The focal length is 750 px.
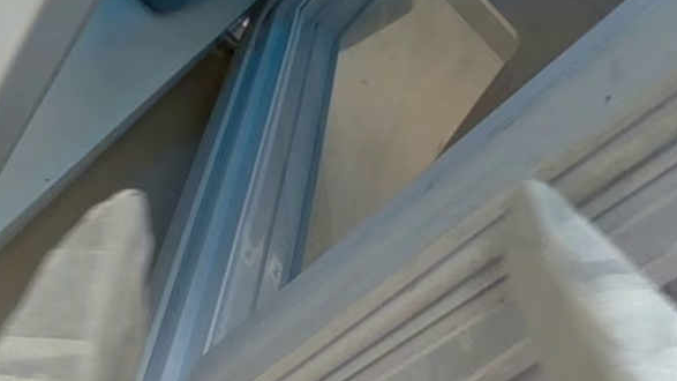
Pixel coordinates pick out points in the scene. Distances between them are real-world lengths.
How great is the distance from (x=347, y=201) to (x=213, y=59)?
13.6 cm

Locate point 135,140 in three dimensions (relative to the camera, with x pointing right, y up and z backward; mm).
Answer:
(-118, 28, -431)

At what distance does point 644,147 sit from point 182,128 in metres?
0.362

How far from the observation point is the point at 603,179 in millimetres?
147

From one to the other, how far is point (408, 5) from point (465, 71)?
0.308 ft

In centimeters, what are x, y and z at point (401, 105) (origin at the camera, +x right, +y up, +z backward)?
(5.3, 7.2, -68.1)

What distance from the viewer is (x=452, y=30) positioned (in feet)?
2.862

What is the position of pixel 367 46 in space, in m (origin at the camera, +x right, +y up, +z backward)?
(0.023, 0.129, -0.707)

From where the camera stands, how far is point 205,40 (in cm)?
44.7

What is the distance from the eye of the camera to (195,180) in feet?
1.470

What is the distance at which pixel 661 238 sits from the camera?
0.148 m

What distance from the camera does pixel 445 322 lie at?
169 mm

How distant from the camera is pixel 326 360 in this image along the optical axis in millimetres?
188

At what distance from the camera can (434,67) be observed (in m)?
0.774

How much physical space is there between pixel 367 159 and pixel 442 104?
17.5 centimetres

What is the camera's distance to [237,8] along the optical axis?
491 mm
